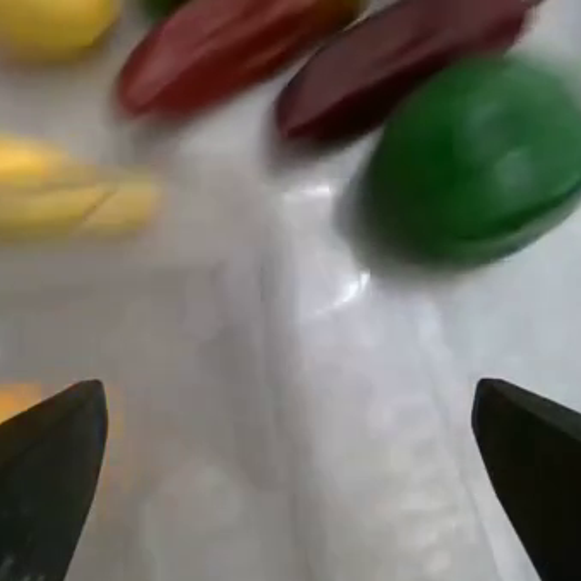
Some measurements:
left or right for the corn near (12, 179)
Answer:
left
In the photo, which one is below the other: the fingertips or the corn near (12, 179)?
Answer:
the fingertips
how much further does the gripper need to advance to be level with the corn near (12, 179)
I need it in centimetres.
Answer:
14.3
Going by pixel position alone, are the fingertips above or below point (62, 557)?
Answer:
above
